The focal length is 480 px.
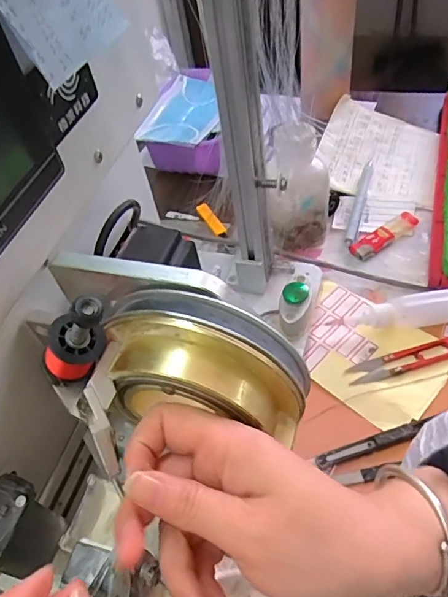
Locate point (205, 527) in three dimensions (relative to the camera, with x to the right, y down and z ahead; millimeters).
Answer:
(-8, 97, 195)

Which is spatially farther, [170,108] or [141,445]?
[170,108]

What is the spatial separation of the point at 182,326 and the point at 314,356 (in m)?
0.236

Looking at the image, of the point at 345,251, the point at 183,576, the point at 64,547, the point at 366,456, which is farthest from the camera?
the point at 345,251

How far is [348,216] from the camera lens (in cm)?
55.1

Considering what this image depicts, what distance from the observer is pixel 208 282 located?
9.26 inches

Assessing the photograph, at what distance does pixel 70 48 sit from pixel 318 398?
0.311 m

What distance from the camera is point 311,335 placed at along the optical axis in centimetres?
44.5

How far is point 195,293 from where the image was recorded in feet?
0.761

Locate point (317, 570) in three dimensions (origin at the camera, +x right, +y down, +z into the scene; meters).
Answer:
(0.037, 0.109, 0.183)

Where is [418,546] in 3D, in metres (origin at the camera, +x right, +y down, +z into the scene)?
(0.084, 0.107, 0.198)

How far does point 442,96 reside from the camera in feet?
2.154

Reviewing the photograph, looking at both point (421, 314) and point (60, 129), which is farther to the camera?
point (421, 314)

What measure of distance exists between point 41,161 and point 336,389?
0.291 meters

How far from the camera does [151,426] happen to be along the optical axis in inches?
8.73

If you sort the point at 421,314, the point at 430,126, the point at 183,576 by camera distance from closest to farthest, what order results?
the point at 183,576 → the point at 421,314 → the point at 430,126

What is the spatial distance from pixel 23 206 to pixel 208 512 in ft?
0.589

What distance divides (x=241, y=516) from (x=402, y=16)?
186.2 centimetres

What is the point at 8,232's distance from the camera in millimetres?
245

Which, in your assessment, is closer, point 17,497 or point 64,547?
point 17,497

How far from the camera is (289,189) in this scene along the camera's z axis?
47.5 centimetres

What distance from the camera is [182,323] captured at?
8.81 inches

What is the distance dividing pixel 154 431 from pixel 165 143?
0.442 meters
